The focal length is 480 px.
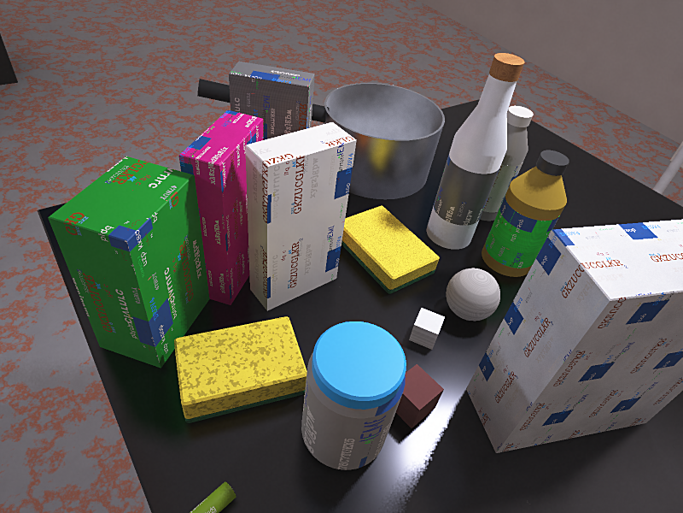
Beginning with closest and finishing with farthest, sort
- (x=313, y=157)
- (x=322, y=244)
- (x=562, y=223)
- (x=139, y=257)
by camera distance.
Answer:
(x=139, y=257), (x=313, y=157), (x=322, y=244), (x=562, y=223)

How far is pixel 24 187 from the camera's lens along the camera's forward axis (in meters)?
1.992

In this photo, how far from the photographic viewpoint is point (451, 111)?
0.901m

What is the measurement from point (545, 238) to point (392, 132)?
326 millimetres

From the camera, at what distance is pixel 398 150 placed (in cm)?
61.7

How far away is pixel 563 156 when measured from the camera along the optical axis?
509 mm

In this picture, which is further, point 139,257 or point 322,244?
point 322,244

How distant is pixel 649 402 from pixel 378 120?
53.4 cm

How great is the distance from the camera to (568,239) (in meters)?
0.315

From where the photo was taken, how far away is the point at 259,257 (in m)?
0.467

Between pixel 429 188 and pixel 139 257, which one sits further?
pixel 429 188

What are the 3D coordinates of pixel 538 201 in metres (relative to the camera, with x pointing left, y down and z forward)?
(-0.212, -0.059, 0.513)

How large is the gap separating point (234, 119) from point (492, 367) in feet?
1.054

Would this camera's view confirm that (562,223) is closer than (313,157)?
No

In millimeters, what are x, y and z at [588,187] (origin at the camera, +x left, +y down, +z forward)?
(-393, -109, 756)

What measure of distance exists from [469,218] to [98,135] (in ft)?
7.489

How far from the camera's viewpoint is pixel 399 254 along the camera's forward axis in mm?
551

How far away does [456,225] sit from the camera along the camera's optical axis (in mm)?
584

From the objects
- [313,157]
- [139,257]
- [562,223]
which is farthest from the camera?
[562,223]

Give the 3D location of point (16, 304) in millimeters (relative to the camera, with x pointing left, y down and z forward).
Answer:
(1066, 158, 1561)

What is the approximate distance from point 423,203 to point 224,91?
306mm

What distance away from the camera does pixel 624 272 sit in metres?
0.297

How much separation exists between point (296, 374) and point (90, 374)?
1.245 metres
